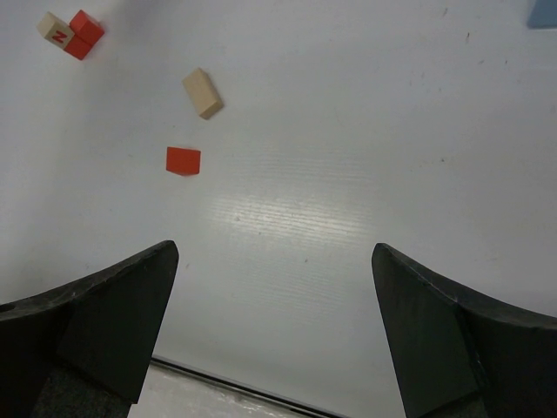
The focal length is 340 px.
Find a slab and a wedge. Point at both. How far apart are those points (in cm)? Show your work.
Slab: pixel (202, 92), depth ~ 40.7 cm
Wedge: pixel (183, 160), depth ~ 40.2 cm
Offset across the image ~ 8.5 cm
Depth offset = 40.7 - 40.2 = 0.5 cm
Straight-line distance = sqrt(offset across the image**2 + depth offset**2) = sqrt(8.5**2 + 0.5**2) = 8.5 cm
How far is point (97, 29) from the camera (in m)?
0.50
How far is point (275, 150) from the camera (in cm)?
37.7
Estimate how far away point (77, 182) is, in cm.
48.6
